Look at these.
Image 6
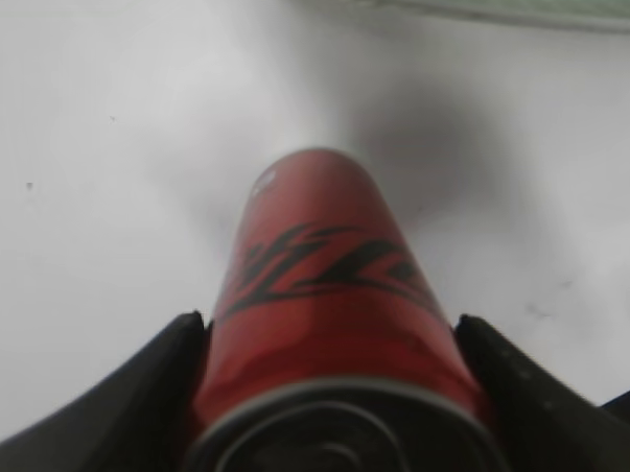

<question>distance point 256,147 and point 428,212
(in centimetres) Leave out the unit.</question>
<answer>7.5</answer>
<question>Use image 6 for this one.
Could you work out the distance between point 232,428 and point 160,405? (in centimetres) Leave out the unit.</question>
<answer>1.6</answer>
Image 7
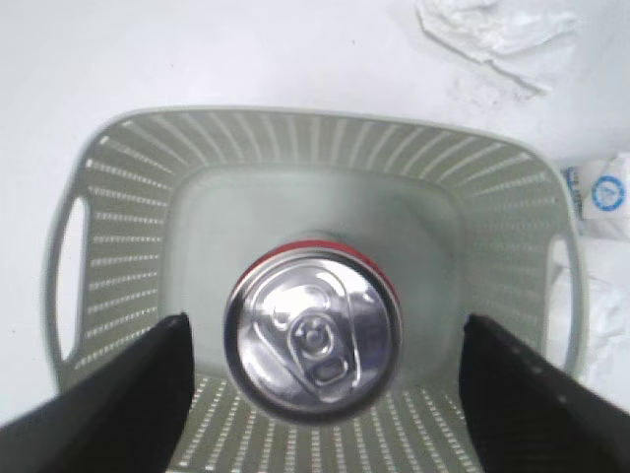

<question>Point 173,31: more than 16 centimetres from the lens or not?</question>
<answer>Yep.</answer>
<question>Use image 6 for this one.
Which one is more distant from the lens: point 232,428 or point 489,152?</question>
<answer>point 489,152</answer>
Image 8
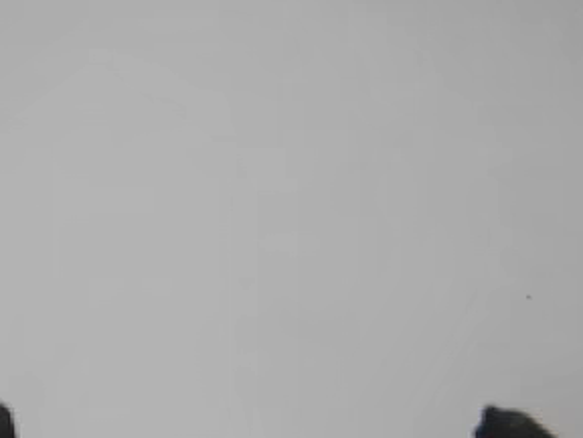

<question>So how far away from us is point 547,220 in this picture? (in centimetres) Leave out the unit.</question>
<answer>49.6</answer>
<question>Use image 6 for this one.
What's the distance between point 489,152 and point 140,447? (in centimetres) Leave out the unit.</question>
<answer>16.8</answer>
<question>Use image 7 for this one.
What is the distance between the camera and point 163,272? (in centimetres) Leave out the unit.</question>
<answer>28.9</answer>
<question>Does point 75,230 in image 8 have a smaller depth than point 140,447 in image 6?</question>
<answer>Nope.</answer>
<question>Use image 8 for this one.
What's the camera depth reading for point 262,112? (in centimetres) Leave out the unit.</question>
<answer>54.8</answer>
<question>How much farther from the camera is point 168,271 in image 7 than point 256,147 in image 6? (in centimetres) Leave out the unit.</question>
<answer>8.7</answer>
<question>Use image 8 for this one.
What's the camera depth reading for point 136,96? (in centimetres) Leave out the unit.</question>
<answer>55.5</answer>
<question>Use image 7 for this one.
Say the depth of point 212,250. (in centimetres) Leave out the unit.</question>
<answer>29.2</answer>
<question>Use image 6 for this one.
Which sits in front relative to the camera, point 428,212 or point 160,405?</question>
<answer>point 160,405</answer>
